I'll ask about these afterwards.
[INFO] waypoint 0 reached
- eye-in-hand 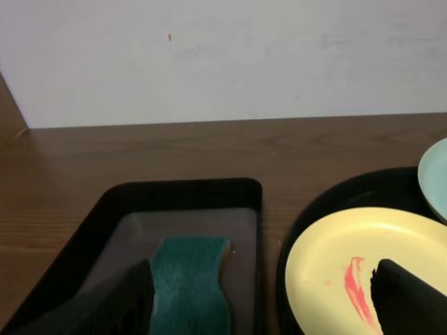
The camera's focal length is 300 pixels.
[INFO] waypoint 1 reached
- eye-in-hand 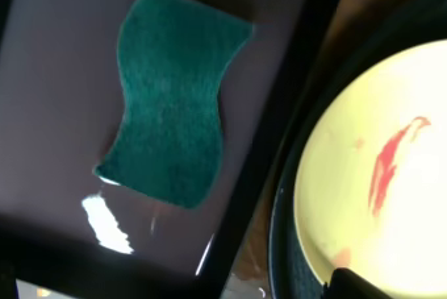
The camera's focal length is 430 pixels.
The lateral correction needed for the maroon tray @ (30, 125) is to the left.
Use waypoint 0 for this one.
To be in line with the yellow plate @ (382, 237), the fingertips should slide 4.9 inches to the right.
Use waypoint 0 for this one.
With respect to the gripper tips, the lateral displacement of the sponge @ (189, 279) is 2.4 inches to the left.
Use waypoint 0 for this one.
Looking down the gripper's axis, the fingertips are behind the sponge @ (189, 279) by 4.7 inches.
